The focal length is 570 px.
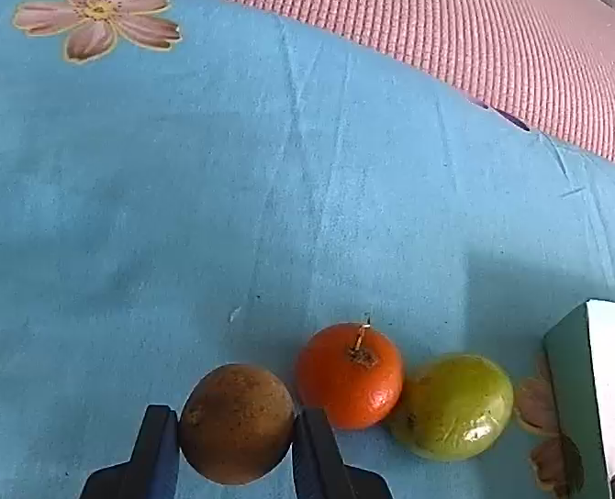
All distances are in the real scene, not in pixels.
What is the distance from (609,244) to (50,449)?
31.6 cm

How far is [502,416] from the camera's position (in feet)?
0.602

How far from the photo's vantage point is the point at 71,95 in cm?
22.9

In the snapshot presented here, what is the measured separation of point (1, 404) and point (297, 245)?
5.02 inches

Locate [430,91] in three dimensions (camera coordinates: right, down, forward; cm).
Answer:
(7.6, -9.5, 32.7)

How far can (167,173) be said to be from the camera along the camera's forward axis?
223 millimetres

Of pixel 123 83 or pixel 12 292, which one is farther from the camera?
pixel 123 83

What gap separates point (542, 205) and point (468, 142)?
0.183 ft

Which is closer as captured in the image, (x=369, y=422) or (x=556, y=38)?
(x=369, y=422)

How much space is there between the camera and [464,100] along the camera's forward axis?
340mm

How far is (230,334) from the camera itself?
0.193 meters

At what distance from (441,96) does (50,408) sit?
0.900ft

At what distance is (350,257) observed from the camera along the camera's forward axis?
233 mm

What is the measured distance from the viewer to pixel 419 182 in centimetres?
27.5

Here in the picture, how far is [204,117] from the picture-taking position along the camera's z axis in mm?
249

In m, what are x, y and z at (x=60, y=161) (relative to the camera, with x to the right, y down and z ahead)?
(-0.098, -0.036, 0.208)

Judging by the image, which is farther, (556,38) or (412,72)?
(556,38)
